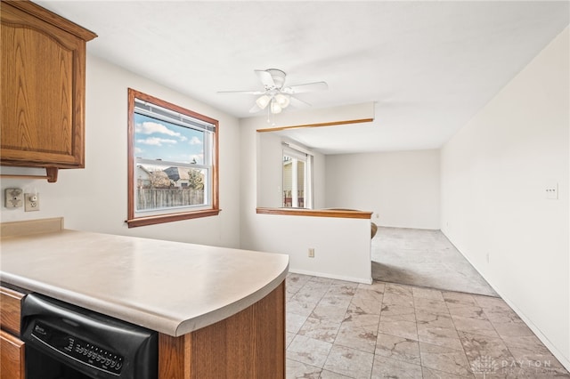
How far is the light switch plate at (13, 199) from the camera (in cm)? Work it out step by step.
Endpoints: (12, 187), (12, 209)
Physical span ≈ 13.6 cm
Span in pixels = 209 - 187 = 22 px
Focal length ≈ 260 px
Depth = focal length × physical span / span in pixels = 260 × 13.6 / 22 = 160.7 cm
